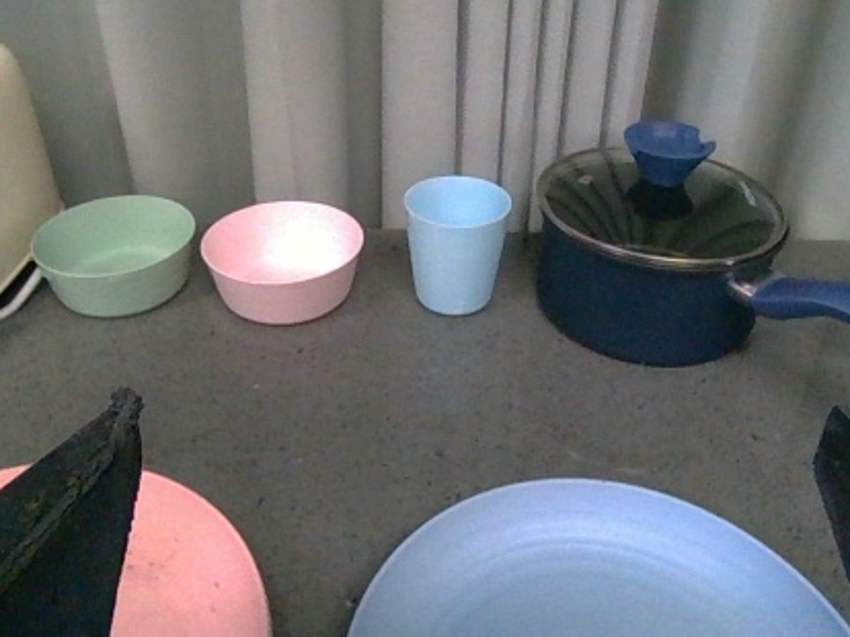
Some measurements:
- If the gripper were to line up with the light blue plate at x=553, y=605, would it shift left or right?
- Right, judging by the image.
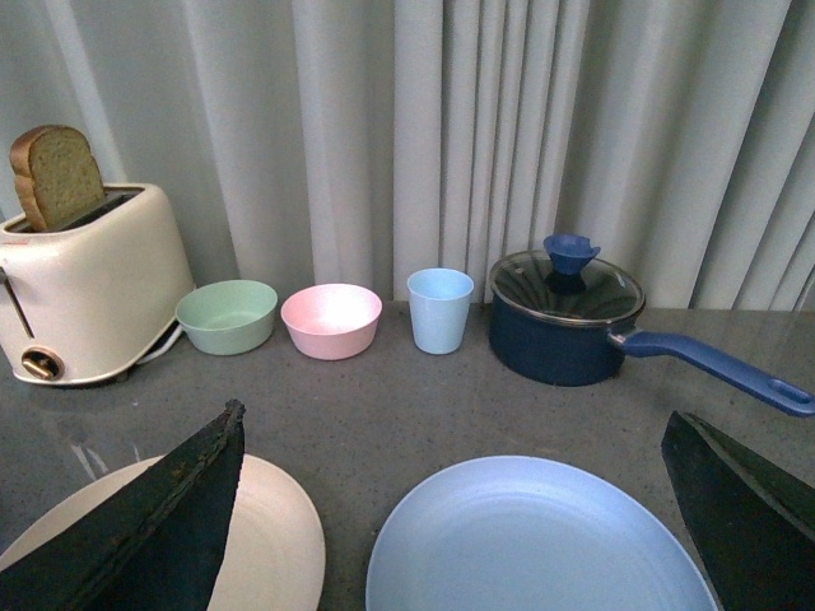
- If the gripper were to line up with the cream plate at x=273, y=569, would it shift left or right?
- Left, judging by the image.
